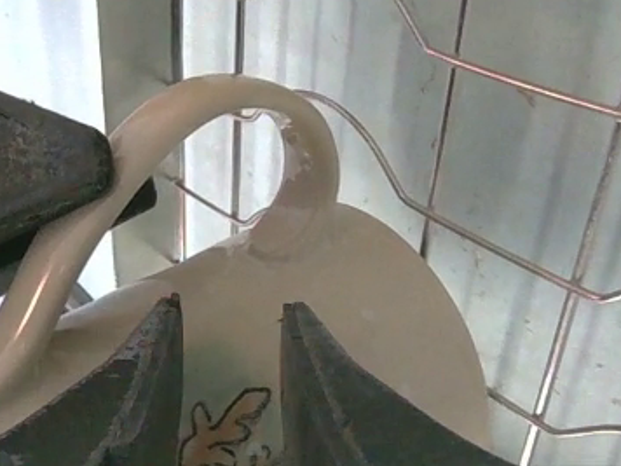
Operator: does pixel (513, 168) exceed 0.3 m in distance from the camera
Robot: no
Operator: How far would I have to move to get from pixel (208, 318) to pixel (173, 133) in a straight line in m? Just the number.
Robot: 0.040
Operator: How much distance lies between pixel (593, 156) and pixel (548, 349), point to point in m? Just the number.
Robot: 0.063
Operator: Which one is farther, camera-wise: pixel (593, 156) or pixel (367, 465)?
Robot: pixel (593, 156)
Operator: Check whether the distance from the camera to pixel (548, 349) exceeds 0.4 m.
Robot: no
